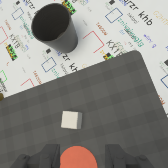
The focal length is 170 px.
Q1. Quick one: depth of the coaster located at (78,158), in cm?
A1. 36.0 centimetres.

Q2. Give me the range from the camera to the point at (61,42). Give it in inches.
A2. 13.9 inches.

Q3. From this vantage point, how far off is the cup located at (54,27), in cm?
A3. 41.5 centimetres.

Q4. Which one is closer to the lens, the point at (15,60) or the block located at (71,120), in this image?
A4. The block located at (71,120).

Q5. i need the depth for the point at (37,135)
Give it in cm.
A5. 40.1 centimetres.

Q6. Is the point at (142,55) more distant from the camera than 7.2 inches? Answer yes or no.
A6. Yes.

